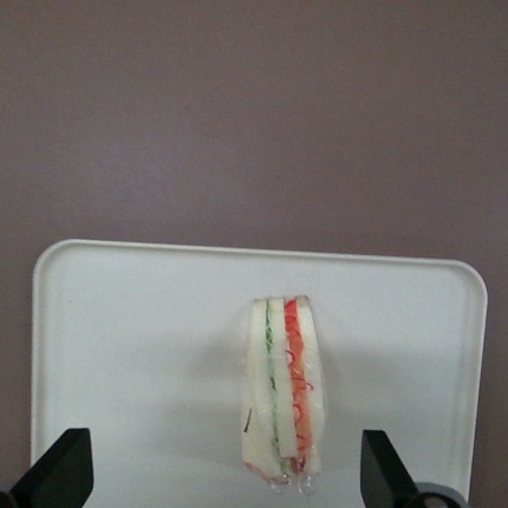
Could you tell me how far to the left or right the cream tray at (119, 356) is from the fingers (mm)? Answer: Left 108 mm.
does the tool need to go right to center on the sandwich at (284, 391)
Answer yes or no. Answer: Yes.
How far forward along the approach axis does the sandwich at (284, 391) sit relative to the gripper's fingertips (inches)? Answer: Approximately 6.4 in.
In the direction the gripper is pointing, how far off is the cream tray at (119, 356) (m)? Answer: Approximately 0.219 m.
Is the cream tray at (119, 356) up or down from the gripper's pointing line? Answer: Down.
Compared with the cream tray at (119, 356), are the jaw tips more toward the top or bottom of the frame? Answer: Bottom.
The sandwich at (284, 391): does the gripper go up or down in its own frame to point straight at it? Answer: Down.
